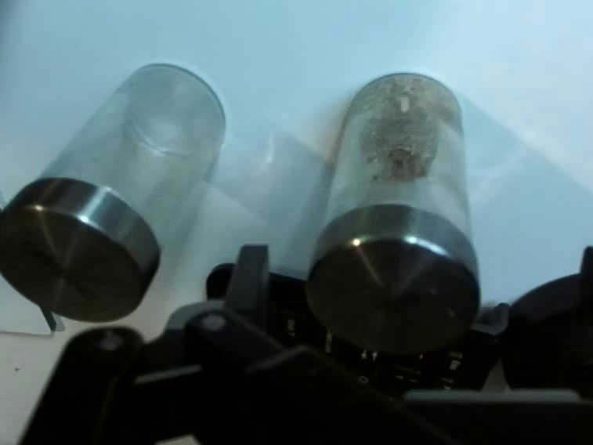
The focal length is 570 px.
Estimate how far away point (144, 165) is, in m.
0.173
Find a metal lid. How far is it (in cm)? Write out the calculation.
Pixel: (72, 243)
Opposite edges: (15, 197), (138, 304)
Apparent size = √((138 - 15)² + (304 - 197)²) = 163 px
True size ≈ 4.3 cm
Depth = focal length · true size / apparent size = 570 · 4.3 / 163 = 15.0 cm
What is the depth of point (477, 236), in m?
0.243
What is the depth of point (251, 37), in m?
0.203
